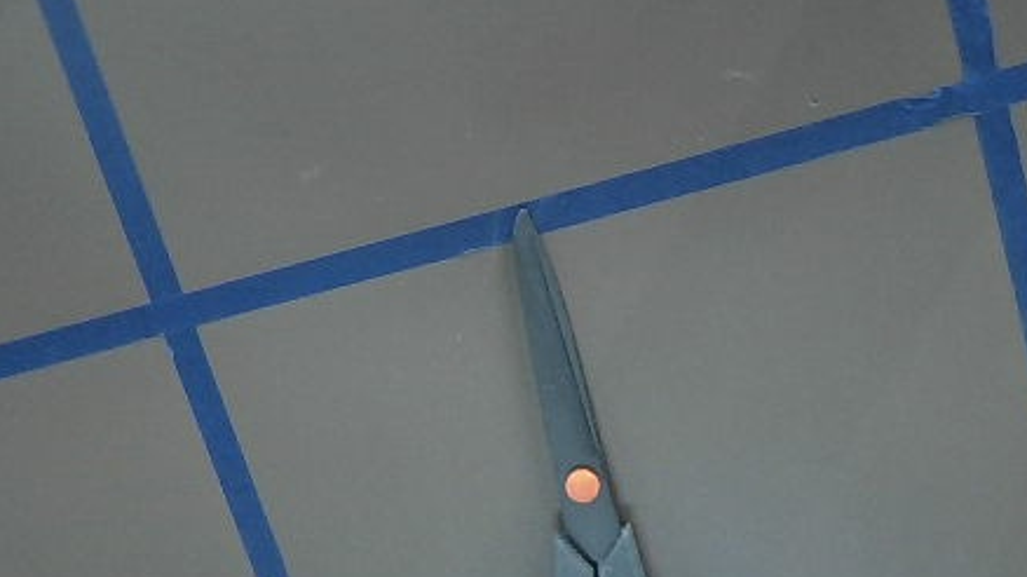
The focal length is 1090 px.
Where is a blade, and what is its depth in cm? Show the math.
Location: (573, 437)
Edge pixels: (520, 214), (600, 557)
Apparent size = √((600 − 520)² + (557 − 214)²) = 352 px
Physical size ≈ 10.2 cm
Distance = focal length × physical size ÷ apparent size = 1090 × 10.2 ÷ 352 = 31.6 cm
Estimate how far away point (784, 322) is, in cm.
30.8
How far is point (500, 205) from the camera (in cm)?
30.4
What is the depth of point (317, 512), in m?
0.325
